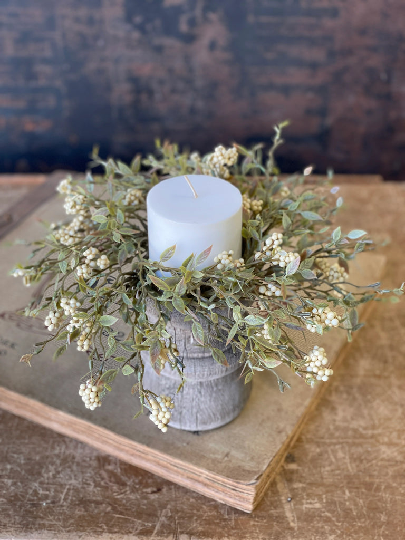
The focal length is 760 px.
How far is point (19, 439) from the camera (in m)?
0.66
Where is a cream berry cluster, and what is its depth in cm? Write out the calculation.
Location: (72, 230)
Edges: (55, 238), (90, 222)
Apparent size = sqrt((90 - 55)**2 + (238 - 222)**2) = 38 px
True size ~ 3.2 cm
Distance from the camera = focal length * true size / apparent size = 760 * 3.2 / 38 = 64.0 cm
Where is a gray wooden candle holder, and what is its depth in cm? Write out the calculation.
Location: (202, 381)
Edges: (151, 307), (225, 423)
Apparent size = sqrt((225 - 151)**2 + (423 - 307)**2) = 138 px
True size ~ 11.2 cm
Distance from the camera = focal length * true size / apparent size = 760 * 11.2 / 138 = 61.7 cm
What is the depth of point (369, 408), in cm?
68.8
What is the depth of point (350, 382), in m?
0.72
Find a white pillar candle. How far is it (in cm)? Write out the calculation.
Location: (194, 219)
Edges: (147, 223), (241, 213)
Apparent size = sqrt((241 - 147)**2 + (223 - 213)**2) = 95 px
True size ~ 7.0 cm
Distance from the camera = focal length * true size / apparent size = 760 * 7.0 / 95 = 56.0 cm
